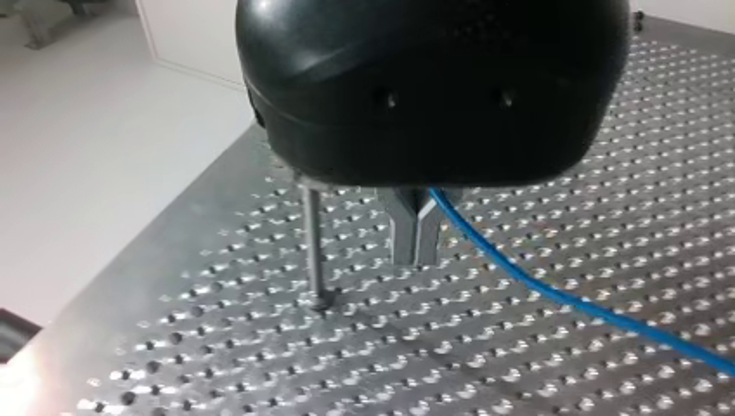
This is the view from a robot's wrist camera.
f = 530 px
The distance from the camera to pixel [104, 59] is 67.7 inches.
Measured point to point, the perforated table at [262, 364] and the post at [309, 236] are 3.1 inches apart.
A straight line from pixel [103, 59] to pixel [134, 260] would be 65.1 inches long.
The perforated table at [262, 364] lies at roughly 11.7 inches from the camera.
